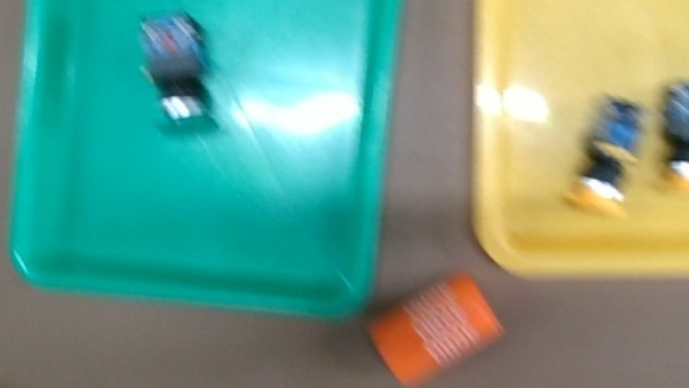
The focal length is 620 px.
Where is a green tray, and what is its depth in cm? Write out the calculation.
Pixel: (250, 214)
Edges: (26, 38), (392, 76)
Span in pixels = sqrt((392 - 26)^2 + (76 - 38)^2) = 368 px
Physical span: about 25.3 cm
Depth = focal length * physical span / span in pixels = 620 * 25.3 / 368 = 42.6 cm
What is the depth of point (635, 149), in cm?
43.0
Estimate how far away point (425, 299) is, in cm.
44.0
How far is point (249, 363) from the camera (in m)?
0.462
